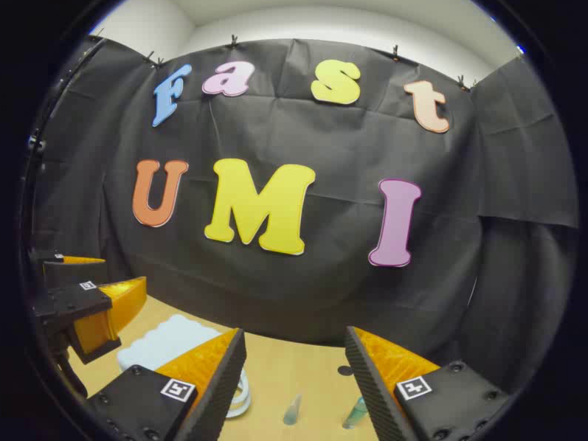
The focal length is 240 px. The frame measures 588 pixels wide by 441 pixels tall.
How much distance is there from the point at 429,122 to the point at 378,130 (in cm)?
22.5

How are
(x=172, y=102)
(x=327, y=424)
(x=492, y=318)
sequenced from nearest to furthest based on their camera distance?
1. (x=327, y=424)
2. (x=492, y=318)
3. (x=172, y=102)

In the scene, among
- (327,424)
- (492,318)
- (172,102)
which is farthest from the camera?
(172,102)

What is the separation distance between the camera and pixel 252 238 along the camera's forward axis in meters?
0.792

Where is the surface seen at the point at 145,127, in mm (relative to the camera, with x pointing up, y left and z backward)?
(529, 702, -928)

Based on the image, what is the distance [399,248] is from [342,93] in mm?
665

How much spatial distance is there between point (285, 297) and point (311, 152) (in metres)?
0.554

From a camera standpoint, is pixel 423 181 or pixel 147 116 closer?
pixel 423 181

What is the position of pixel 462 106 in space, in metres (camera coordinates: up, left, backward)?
(0.583, -0.715, -0.742)

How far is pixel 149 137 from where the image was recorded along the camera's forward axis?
0.914m

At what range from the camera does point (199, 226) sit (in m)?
0.835

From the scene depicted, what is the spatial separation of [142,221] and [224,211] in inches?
17.02

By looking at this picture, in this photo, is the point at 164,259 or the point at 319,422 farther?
the point at 164,259

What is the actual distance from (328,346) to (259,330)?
26.8 centimetres

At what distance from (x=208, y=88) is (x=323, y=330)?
1191 mm

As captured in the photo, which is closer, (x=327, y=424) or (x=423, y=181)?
(x=327, y=424)

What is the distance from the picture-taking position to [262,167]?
80.1cm

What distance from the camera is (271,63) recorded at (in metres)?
0.813

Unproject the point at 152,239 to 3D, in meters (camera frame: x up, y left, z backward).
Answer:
(-0.074, 0.591, -0.887)

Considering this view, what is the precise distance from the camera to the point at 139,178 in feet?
2.997

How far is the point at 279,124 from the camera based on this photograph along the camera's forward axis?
0.800m

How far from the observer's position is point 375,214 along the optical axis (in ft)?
2.412

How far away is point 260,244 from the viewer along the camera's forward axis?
0.787 metres
